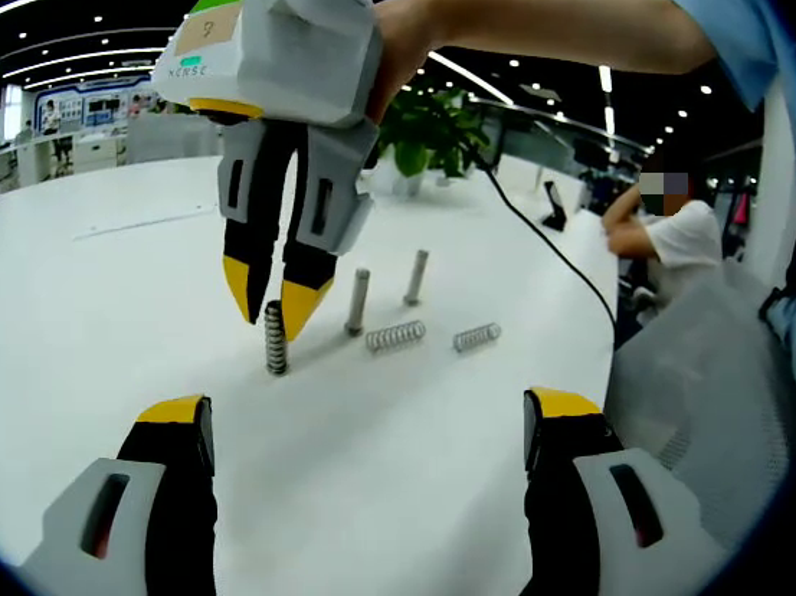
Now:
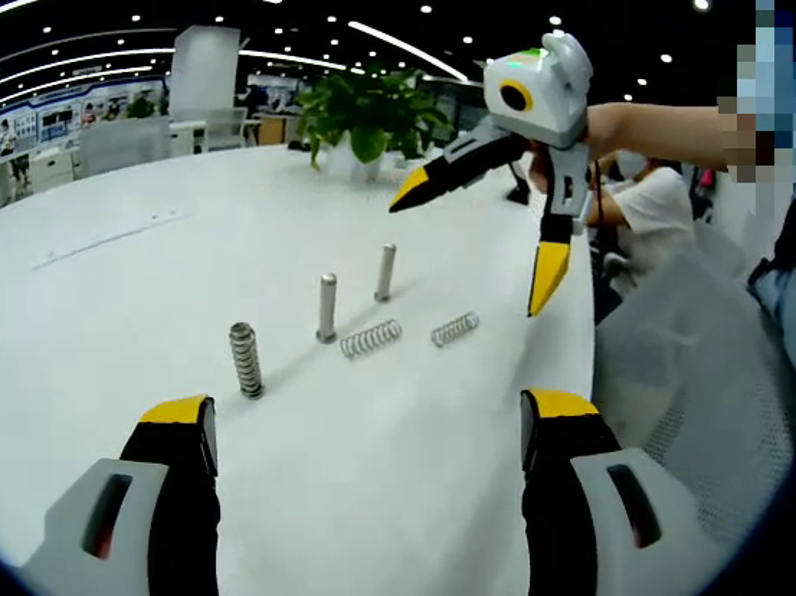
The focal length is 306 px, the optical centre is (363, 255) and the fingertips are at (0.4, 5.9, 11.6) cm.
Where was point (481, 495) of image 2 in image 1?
[485, 495]
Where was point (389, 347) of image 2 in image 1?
[411, 346]
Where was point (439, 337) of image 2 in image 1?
[460, 342]
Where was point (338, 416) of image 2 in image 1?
[357, 401]
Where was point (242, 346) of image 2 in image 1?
[275, 322]
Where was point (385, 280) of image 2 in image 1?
[415, 284]
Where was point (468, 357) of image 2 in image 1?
[486, 364]
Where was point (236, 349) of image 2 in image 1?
[269, 324]
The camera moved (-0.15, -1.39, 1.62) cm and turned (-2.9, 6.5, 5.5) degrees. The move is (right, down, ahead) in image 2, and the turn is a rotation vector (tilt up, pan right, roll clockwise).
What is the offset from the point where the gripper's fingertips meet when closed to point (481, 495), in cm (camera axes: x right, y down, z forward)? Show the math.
Same point in image 1: (485, 495)
Lens distortion: too large to triangulate
Estimated depth ≈ 12.9 cm
Right of the camera ≈ 7.0 cm
Down from the camera ≈ 14.3 cm
From the fingertips = (right, down, depth) - fingertips = (7.0, 14.3, 12.9) - (0.4, 5.9, 11.6) = (6.6, 8.4, 1.3) cm
Between the fingers? no
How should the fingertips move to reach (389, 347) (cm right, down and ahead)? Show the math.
Same point in image 1: (411, 346)
Lens distortion: small
Corrected for the turn = (411, 346) rotated by (2.9, -6.5, -5.5) degrees = (383, 325)
Shift in y = 325 - 347 = -22 px
Pixels from centre = 325 - 255 = 70 px
Depth = (focal length × move down - pixels from centre × move ahead) / shift = (306 × (-1.39) - 70 × 1.62) / (-22) = (-425.34 - 113.4) / (-22) = -538.74 / (-22) = 24.5 cm
Right of the camera ≈ 2.2 cm
Down from the camera ≈ 7.6 cm
From the fingertips = (right, down, depth) - fingertips = (2.2, 7.6, 24.5) - (0.4, 5.9, 11.6) = (1.8, 1.7, 12.9) cm
Between the fingers? no
